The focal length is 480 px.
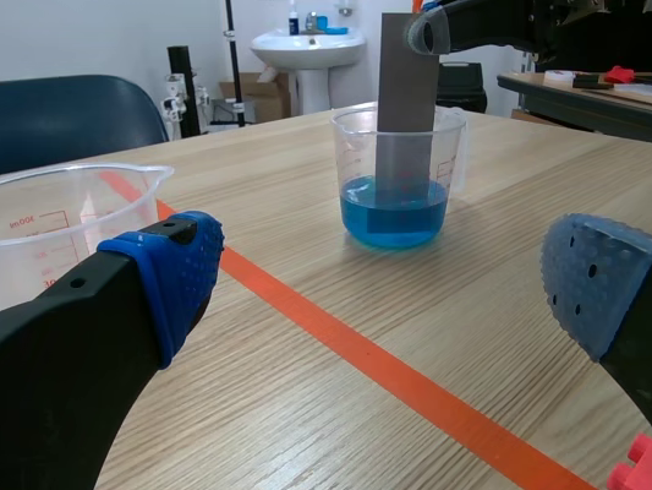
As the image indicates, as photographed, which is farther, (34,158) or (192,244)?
(34,158)

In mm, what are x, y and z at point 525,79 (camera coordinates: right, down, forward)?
(415, -345, 983)

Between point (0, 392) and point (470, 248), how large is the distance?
0.322m

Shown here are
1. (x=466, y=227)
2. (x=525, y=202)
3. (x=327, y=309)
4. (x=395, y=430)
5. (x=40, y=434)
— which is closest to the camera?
(x=40, y=434)

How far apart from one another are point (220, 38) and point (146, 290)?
2531 mm

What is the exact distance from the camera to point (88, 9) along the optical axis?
1.818 metres

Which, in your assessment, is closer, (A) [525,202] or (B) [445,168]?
(B) [445,168]

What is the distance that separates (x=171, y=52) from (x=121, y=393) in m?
1.966

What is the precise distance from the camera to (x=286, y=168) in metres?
0.526

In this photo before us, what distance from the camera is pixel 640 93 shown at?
827mm

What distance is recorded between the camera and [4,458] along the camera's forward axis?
0.063m

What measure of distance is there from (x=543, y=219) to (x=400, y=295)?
17.2 centimetres

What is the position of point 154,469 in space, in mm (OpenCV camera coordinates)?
(-66, 87, 187)

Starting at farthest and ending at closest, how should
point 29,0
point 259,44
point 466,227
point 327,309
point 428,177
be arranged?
point 259,44 > point 29,0 > point 466,227 > point 428,177 > point 327,309

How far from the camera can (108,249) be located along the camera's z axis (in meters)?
0.091

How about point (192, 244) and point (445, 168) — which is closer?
point (192, 244)

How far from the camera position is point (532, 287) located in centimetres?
29.8

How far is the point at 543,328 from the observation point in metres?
0.260

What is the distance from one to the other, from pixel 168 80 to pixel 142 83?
314 mm

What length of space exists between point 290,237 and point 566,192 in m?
0.266

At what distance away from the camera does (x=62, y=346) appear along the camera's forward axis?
7.2 cm

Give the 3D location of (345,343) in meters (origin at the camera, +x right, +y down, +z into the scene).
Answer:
(0.010, 0.052, 0.253)

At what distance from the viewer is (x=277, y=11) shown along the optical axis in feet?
8.166
